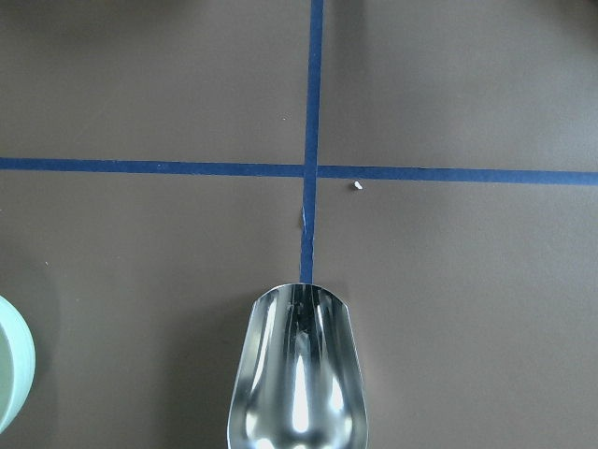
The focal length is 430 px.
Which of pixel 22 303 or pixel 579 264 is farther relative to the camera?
pixel 22 303

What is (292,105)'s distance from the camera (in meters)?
0.349

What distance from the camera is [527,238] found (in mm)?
335

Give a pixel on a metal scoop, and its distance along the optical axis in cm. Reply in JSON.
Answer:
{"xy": [300, 373], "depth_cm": 31.6}

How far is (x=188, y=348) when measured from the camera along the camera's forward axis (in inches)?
13.60

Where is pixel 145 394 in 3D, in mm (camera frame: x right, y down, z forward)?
(-124, 137, 345)

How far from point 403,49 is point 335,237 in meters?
0.160

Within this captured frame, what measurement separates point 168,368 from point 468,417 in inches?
9.34

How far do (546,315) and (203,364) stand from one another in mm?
270

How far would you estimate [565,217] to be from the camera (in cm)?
33.4

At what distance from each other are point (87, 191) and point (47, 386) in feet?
0.533

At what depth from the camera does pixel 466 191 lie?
1.112 ft

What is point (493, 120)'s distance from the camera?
34.0 centimetres

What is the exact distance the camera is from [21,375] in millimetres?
318

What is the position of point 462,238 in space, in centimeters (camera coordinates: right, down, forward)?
(12.7, 1.2, 33.8)

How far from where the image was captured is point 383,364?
0.337 m
